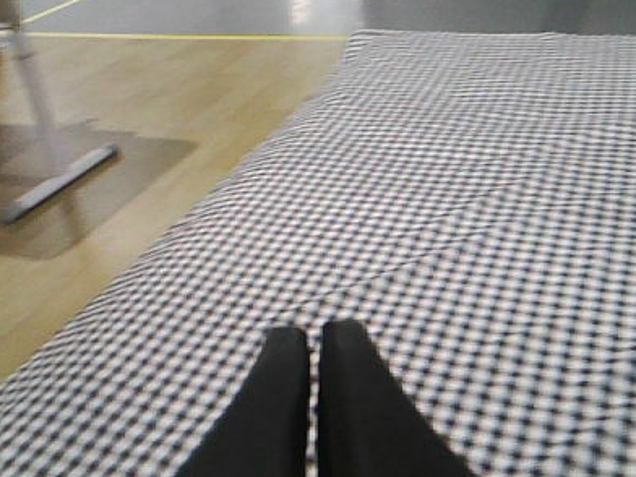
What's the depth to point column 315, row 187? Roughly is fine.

about 119 centimetres

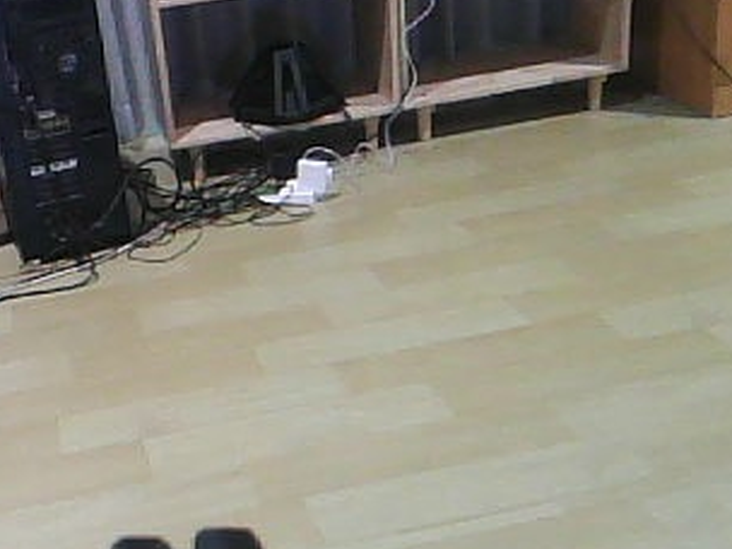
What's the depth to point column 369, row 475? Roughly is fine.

about 175 centimetres

